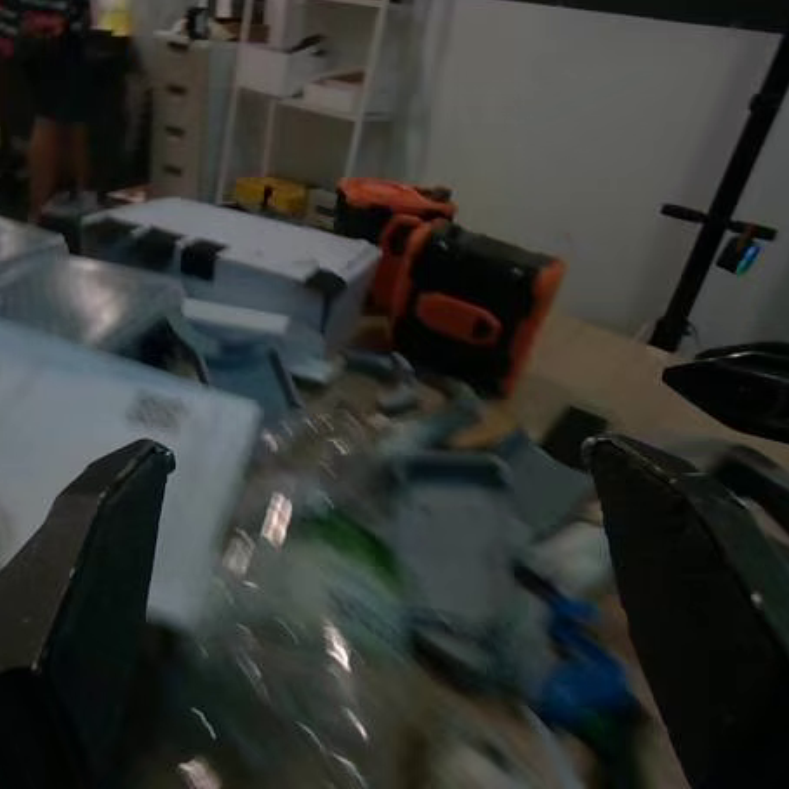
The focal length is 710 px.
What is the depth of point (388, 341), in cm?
47.3
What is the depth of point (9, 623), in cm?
6.6
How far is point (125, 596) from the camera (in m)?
0.084
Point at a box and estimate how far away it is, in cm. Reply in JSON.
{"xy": [233, 258], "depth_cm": 44.0}
